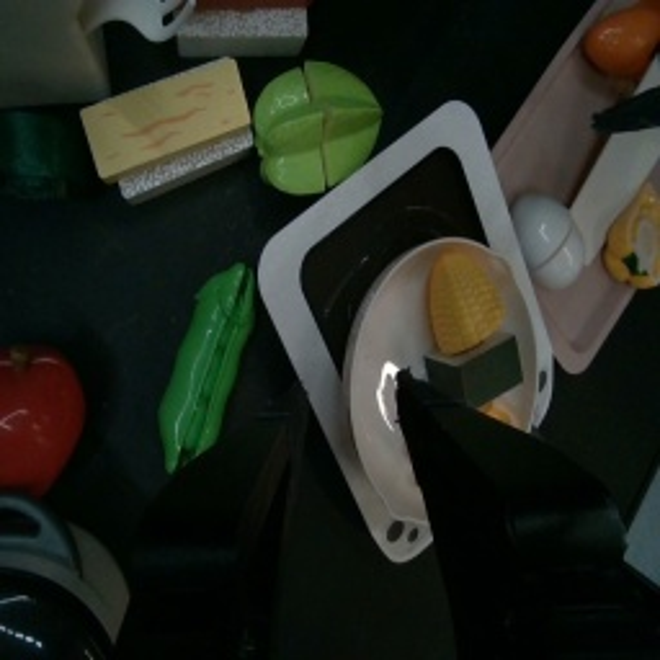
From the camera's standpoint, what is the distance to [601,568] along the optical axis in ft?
0.236

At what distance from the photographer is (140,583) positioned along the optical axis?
0.070 m

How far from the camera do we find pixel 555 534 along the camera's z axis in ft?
0.234

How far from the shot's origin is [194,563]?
0.070 metres

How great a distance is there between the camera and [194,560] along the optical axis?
0.229ft

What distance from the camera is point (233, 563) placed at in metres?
0.070

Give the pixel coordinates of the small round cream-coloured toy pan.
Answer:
(375, 436)

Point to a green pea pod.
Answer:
[207, 367]

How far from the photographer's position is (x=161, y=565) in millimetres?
70
